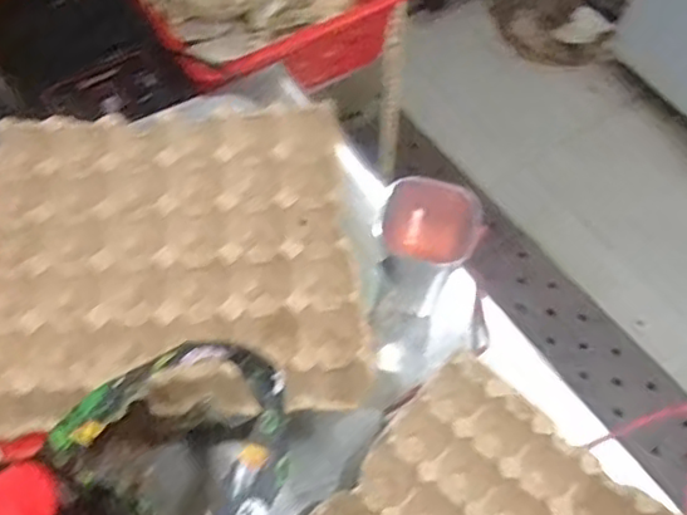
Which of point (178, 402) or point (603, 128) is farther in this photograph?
point (603, 128)

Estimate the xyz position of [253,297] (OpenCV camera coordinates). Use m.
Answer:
(-0.073, 0.032, 0.604)

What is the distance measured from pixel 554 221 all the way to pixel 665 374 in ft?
1.393

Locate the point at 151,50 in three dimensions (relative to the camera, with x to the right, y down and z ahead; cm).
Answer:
(-27.3, -29.4, 105.4)

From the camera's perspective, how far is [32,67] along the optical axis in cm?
99.4

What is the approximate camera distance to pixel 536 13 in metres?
2.113

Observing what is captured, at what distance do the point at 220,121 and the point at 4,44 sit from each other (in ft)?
1.584

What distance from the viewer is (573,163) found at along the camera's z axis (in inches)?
76.49

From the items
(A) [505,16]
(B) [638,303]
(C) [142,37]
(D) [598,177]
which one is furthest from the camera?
(A) [505,16]

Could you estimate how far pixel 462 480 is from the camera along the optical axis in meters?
0.643

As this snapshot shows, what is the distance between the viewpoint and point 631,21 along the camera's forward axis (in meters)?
1.980

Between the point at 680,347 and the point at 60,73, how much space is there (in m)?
1.328

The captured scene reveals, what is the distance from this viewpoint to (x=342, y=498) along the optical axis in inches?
24.46

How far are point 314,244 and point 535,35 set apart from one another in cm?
172.6

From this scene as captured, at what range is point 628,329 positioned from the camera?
1.718 metres

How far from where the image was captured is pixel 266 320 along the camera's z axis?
57.2 centimetres

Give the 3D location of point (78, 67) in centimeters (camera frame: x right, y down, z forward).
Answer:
(-36.0, -25.9, 100.5)

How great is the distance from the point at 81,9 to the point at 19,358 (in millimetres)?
599

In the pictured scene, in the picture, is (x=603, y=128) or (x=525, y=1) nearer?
(x=603, y=128)

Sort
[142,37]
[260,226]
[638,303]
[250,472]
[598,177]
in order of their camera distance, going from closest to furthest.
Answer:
[250,472], [260,226], [142,37], [638,303], [598,177]

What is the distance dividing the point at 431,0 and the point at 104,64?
133.6cm

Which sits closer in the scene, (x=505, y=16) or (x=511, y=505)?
(x=511, y=505)

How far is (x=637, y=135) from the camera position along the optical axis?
1862 millimetres
